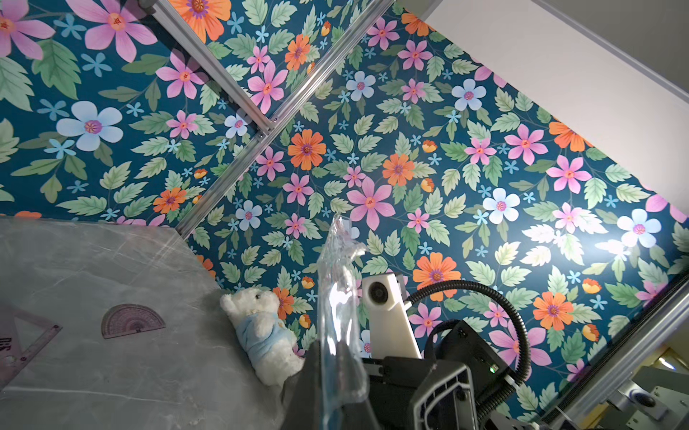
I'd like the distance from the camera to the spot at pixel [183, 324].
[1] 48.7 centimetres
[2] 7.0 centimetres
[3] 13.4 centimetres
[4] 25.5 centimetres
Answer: [1]
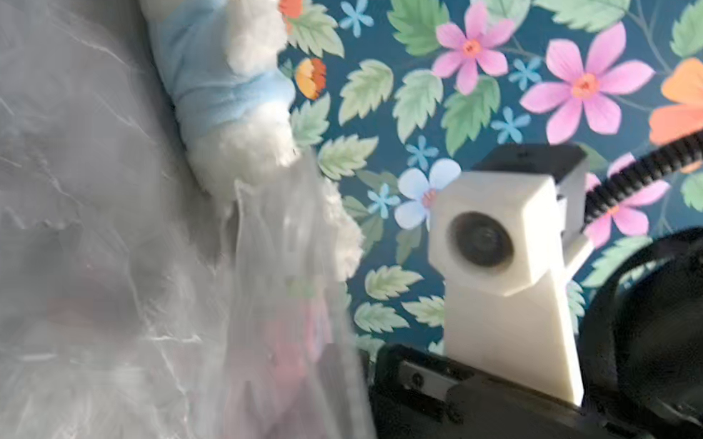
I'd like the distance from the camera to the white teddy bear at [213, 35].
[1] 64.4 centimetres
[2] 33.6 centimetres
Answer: [2]
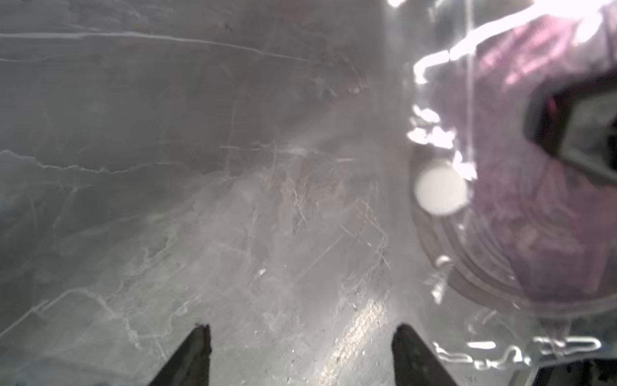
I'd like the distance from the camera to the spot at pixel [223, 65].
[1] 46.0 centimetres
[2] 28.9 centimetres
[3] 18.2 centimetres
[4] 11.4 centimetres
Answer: [2]
